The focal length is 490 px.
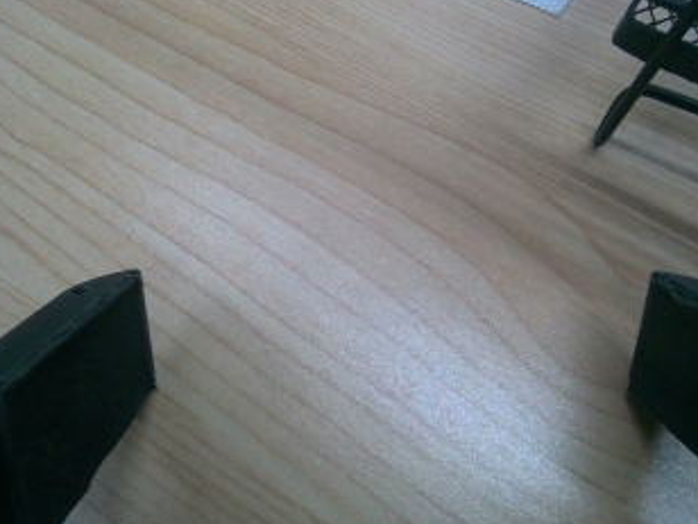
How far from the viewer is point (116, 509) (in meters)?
0.089

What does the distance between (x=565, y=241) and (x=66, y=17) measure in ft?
0.499

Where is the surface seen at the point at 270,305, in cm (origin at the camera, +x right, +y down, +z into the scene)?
(-1.7, 0.9, 10.5)

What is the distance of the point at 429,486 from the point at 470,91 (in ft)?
0.318

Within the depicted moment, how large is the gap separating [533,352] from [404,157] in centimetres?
5.4

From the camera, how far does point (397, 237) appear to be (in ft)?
0.368

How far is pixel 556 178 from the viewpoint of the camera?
0.119 meters

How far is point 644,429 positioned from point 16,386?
0.340ft

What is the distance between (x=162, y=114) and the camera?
127mm

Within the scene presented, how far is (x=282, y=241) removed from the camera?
0.112 m

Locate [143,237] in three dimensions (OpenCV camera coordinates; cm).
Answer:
(-4.7, -0.6, 11.2)

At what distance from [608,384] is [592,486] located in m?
0.020

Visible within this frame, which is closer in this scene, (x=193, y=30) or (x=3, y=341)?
(x=3, y=341)

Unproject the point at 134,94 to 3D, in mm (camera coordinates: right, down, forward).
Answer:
(-57, -45, 130)

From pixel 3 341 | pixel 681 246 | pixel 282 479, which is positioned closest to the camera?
pixel 3 341

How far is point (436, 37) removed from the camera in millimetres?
140

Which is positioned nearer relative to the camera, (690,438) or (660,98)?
(690,438)

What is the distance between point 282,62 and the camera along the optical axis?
5.32 inches

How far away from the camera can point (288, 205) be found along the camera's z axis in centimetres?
11.6

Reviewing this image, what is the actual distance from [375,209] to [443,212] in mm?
16

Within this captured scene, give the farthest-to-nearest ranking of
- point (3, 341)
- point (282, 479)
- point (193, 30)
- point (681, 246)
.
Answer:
point (193, 30) > point (681, 246) > point (282, 479) > point (3, 341)

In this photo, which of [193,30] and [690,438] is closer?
[690,438]

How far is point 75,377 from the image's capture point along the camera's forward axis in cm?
6.4
